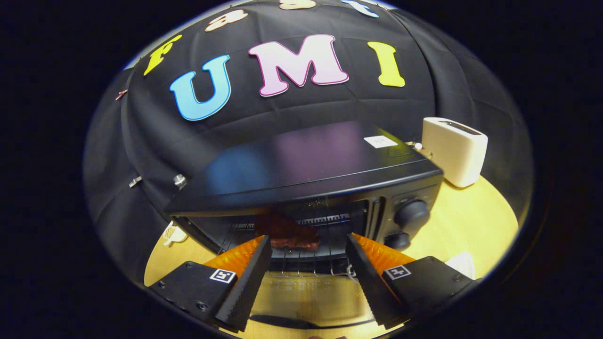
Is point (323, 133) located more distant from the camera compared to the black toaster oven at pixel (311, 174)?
Yes.
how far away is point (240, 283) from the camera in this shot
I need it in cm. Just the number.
6.1
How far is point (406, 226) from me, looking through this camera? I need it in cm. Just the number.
10.8
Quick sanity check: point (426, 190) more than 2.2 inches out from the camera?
Yes.
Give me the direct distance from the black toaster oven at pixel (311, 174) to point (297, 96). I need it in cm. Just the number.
50.6
